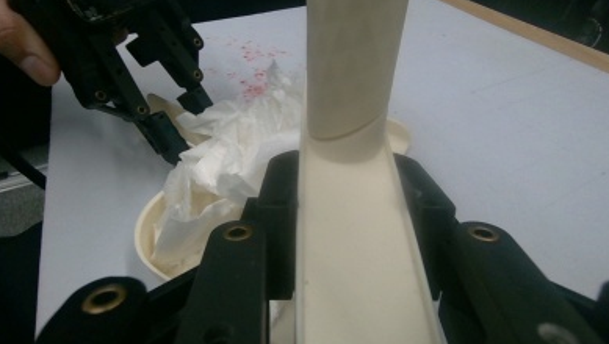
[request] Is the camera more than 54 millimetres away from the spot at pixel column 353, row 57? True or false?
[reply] true
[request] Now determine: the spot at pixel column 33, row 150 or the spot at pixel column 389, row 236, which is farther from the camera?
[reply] The spot at pixel column 33, row 150 is the farther one.
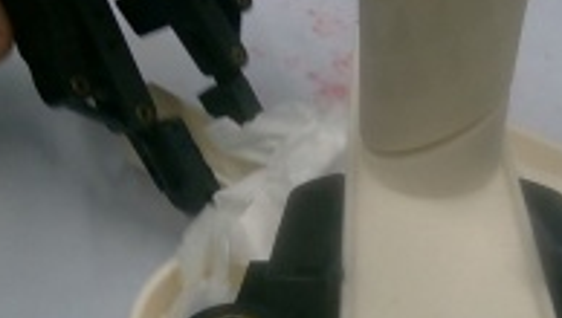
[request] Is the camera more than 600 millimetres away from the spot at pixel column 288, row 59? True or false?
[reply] false
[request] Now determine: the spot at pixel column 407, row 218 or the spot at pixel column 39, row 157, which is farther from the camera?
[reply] The spot at pixel column 39, row 157 is the farther one.
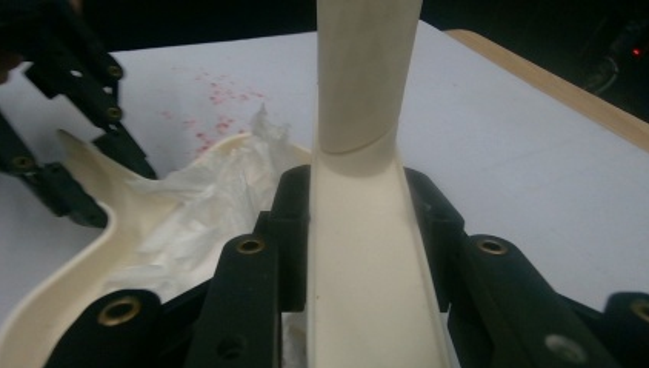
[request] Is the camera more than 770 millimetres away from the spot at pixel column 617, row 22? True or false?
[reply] true
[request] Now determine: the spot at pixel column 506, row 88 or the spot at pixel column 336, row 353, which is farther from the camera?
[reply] The spot at pixel column 506, row 88 is the farther one.
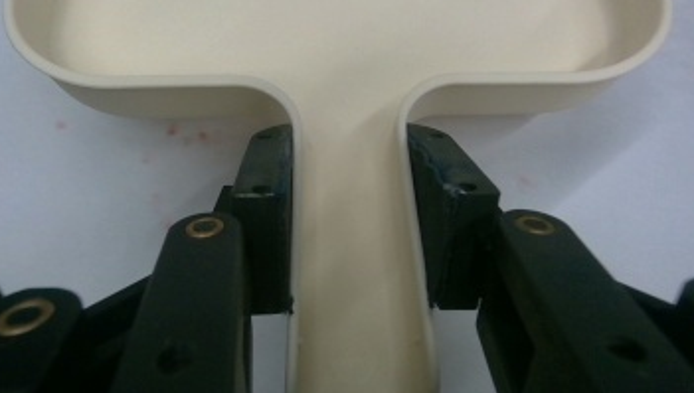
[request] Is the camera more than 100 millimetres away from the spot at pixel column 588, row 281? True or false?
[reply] false
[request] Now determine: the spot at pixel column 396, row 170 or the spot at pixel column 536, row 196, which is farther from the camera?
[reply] The spot at pixel column 536, row 196 is the farther one.
